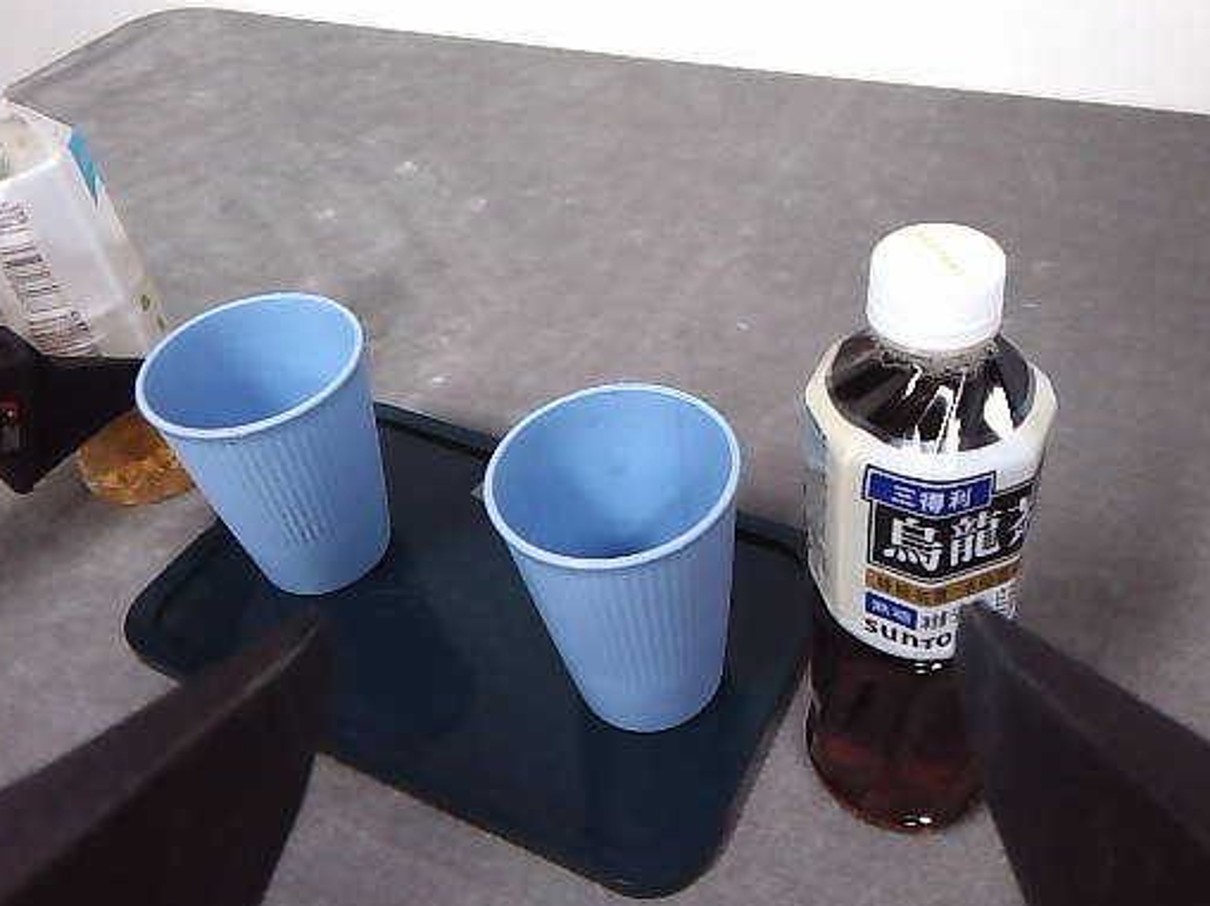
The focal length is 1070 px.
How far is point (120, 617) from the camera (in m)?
0.457
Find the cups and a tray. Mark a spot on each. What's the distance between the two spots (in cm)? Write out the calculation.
Cups: pixel (272, 426), depth ≈ 37.7 cm
Tray: pixel (459, 724), depth ≈ 39.8 cm
Difference across the image ≈ 12.7 cm
Depth difference = 39.8 − 37.7 = 2.1 cm
Straight-line distance = √(difference across the image² + depth difference²) = √(12.7² + 2.1²) = 12.9 cm
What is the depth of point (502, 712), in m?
0.400
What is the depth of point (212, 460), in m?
0.387
